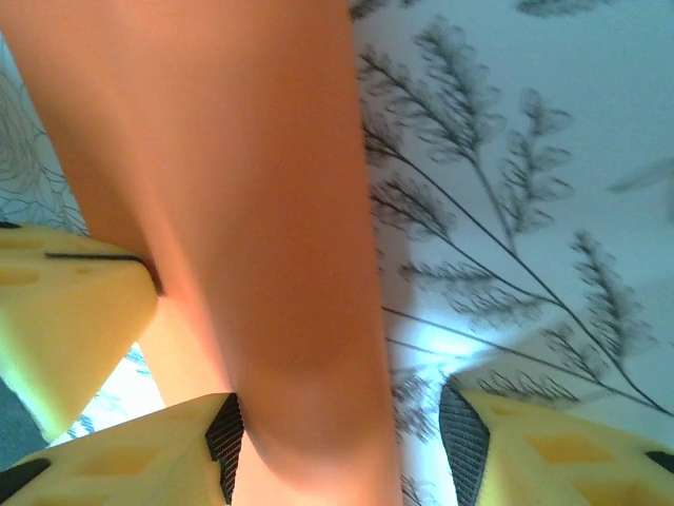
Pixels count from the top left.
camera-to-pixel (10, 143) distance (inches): 4.3
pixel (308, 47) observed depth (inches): 2.6
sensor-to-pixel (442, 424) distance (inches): 3.8
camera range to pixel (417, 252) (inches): 3.1
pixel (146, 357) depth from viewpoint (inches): 5.1
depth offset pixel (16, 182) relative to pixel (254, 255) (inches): 1.1
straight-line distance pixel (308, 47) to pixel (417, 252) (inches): 1.6
